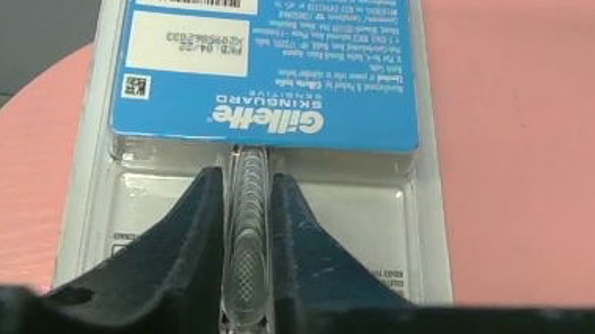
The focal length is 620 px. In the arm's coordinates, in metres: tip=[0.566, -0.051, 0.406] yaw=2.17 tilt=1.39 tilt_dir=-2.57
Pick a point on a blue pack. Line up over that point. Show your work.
Blue pack: at (270, 39)
Spot straight below the gripper: (252, 190)
Gap right in the picture ≈ 0.003 m
Gap up in the picture ≈ 0.044 m
Picture right, in the arm's axes = (cos(yaw), sin(yaw)) = (cos(2.17), sin(2.17)) = (-0.564, 0.826)
Picture up, in the arm's axes = (-sin(yaw), cos(yaw)) = (-0.826, -0.564)
Move = gap right · picture right + gap up · picture up = 0.003 · (-0.564, 0.826) + 0.044 · (-0.826, -0.564) = (-0.038, -0.022) m
New position = tip + move = (0.566, -0.051) + (-0.038, -0.022) = (0.528, -0.073) m
Length of the move = √((-0.038)² + (-0.022)²) = 0.044 m
Lined up to begin with (within 0.02 m)? 0.044 ≥ 0.02, so no
